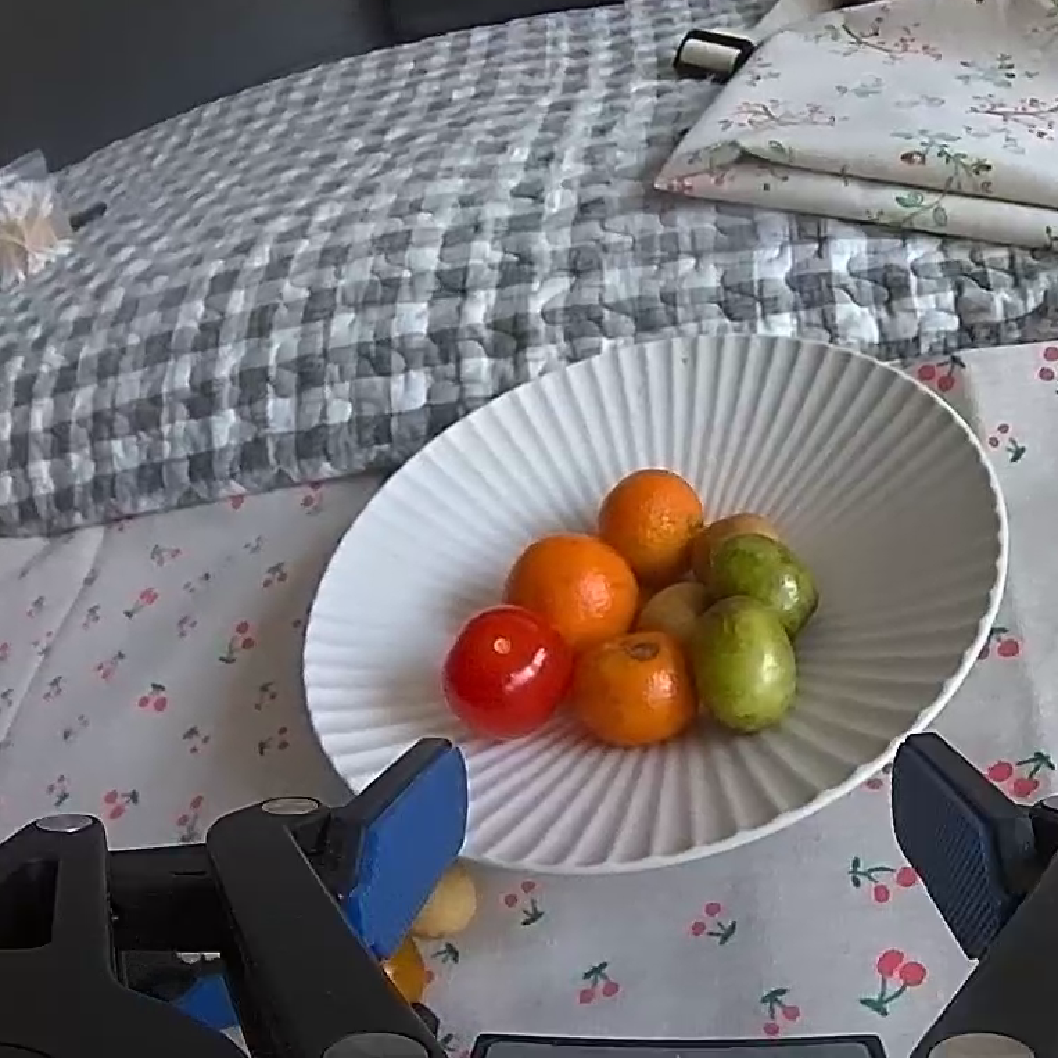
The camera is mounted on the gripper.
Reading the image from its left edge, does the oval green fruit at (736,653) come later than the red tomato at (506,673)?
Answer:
Yes.
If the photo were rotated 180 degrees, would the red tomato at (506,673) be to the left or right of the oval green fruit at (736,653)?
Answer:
Right.
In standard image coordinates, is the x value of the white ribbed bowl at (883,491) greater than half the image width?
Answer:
Yes.
